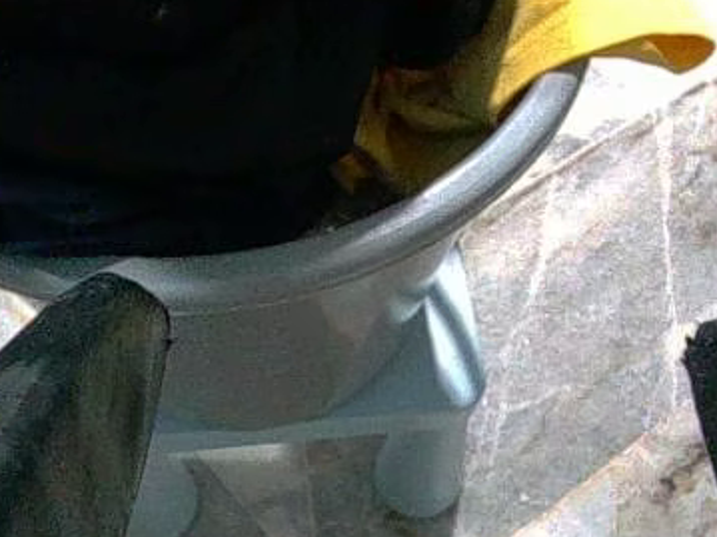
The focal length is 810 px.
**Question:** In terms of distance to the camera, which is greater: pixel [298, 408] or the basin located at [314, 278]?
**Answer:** My answer is pixel [298, 408].

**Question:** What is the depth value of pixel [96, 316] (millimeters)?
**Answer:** Roughly 85 millimeters.

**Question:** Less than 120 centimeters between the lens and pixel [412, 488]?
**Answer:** yes

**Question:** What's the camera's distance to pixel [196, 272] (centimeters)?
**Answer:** Around 24.3 centimeters.

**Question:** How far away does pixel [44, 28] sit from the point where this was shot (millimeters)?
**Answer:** Depth: 195 millimeters.

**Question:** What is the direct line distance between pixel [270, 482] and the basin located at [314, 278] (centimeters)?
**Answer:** They're about 59.4 centimeters apart.

